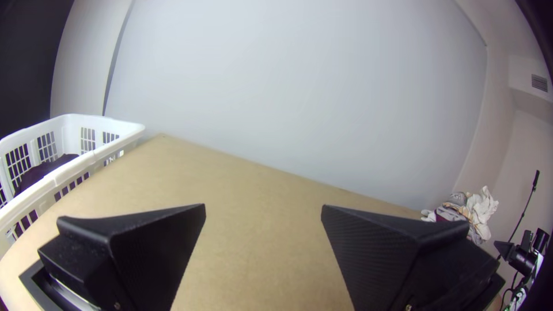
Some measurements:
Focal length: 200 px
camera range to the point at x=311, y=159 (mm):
694
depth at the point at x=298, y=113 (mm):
643
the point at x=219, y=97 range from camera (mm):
625
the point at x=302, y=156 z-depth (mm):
690
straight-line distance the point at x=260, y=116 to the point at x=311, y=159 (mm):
234
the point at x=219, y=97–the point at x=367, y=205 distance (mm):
590
